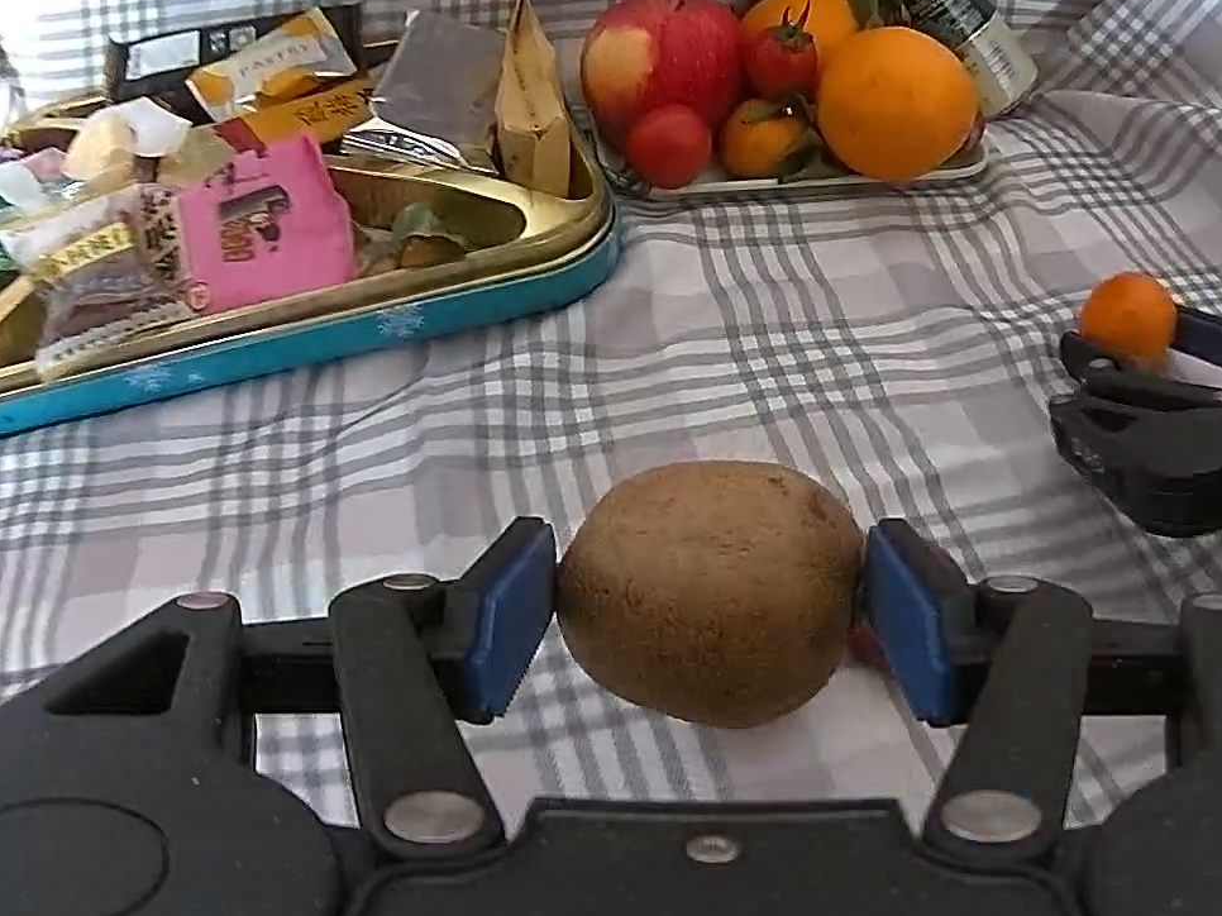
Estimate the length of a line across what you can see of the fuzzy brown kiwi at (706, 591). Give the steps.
Physical size ≈ 4.2 cm
Edges: (687, 722), (727, 460)
Apparent size = sqrt((727 - 687)^2 + (722 - 460)^2) = 265 px
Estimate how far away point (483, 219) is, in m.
0.354
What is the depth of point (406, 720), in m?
0.072
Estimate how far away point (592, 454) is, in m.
0.307
